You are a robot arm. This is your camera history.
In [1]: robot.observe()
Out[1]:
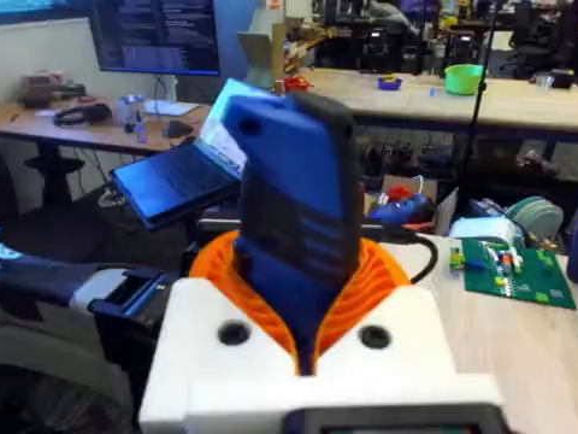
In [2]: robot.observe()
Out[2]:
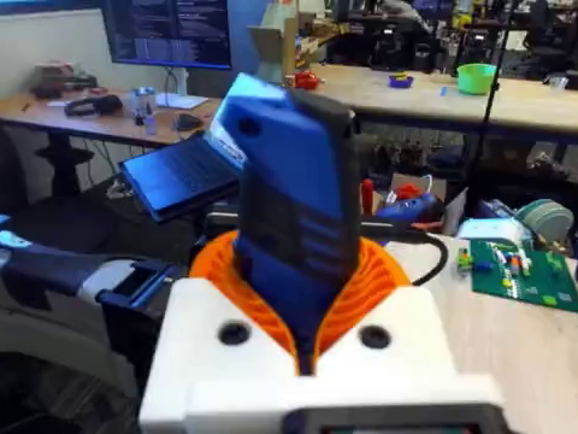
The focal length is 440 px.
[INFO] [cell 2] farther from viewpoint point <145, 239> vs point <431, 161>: Point <431, 161>.
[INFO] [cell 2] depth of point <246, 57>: 2.5 metres.
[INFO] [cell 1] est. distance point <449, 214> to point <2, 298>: 0.9 metres.
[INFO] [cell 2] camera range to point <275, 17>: 2.4 metres.
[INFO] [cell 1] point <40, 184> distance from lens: 2.4 metres.
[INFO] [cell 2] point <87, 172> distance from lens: 2.8 metres.
